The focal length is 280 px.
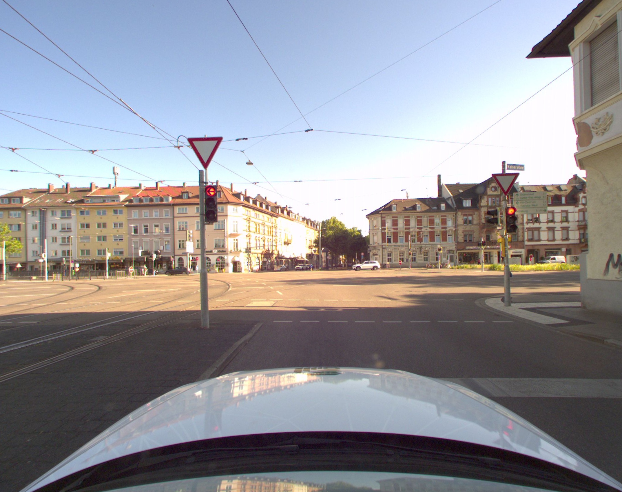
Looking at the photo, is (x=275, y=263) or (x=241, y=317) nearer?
(x=241, y=317)

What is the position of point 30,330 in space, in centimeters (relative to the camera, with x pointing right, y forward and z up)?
(-630, 628, -187)

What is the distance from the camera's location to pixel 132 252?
192 feet

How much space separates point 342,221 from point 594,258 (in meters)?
64.8

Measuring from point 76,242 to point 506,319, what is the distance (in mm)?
74786

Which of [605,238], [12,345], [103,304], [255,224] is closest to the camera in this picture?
[12,345]

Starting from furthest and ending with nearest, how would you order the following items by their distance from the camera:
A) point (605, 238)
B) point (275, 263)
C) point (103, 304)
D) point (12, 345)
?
point (275, 263) > point (103, 304) > point (605, 238) > point (12, 345)

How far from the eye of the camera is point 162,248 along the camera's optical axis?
5851cm

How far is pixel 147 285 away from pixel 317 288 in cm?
1257

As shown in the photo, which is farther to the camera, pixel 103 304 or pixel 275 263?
pixel 275 263

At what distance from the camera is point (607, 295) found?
690cm

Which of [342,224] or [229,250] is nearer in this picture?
[229,250]

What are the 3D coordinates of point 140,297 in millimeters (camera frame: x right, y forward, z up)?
(-7606, 12533, -2286)

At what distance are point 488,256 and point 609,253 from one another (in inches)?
2551

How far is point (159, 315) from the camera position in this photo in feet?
25.5

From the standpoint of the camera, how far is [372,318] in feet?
23.6

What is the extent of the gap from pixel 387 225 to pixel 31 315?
55306mm

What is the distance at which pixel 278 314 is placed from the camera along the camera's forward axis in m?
7.83

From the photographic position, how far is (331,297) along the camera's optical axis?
11.3m

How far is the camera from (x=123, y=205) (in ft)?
193

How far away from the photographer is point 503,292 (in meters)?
12.4

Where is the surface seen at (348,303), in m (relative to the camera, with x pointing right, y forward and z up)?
(1.33, 9.88, -2.01)

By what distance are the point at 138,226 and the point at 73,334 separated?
203 feet
